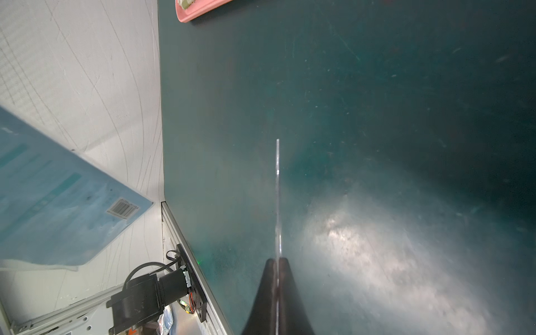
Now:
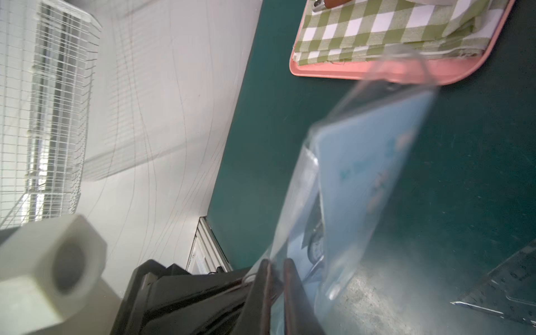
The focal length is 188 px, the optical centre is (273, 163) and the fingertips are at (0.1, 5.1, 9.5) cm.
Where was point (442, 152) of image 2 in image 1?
[288, 66]
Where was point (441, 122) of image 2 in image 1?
[284, 29]
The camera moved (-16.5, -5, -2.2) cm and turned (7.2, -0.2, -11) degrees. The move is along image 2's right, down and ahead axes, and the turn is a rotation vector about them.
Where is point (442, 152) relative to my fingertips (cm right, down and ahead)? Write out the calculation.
Match in image 1: (288, 66)
Lens distortion: small
Without the rotation = (288, 66) rotated by (-7.2, 0.2, 11) degrees = (303, 98)
Disparity in x = 303 - 442 = -139 px
Pixels from centre = 303 - 273 = 30 px
Depth = (focal length * move right - pixels from centre * move ahead) / disparity = (188 * (-16.5) - 30 * (-2.2)) / (-139) = (-3102 - (-66)) / (-139) = -3036 / (-139) = 21.8 cm
Right of the camera ~ 19.6 cm
Down from the camera ~ -1.1 cm
Offset = (right, down, depth) - fingertips = (19.6, -1.1, 21.8) - (0.1, 5.1, 9.5) = (19.5, -6.2, 12.3) cm
Would the fingertips close on that exact spot? no
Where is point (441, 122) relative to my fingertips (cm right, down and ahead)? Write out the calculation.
Match in image 1: (284, 29)
Lens distortion: small
Without the rotation = (284, 29) rotated by (-7.2, 0.2, 11) degrees = (305, 66)
Disparity in x = 305 - 441 = -136 px
Pixels from centre = 305 - 273 = 32 px
Depth = (focal length * move right - pixels from centre * move ahead) / disparity = (188 * (-16.5) - 32 * (-2.2)) / (-136) = (-3102 - (-70.4)) / (-136) = -3031.6 / (-136) = 22.3 cm
Right of the camera ~ 19.9 cm
Down from the camera ~ -4.5 cm
Offset = (right, down, depth) - fingertips = (19.9, -4.5, 22.3) - (0.1, 5.1, 9.5) = (19.8, -9.6, 12.8) cm
Would the fingertips close on that exact spot? no
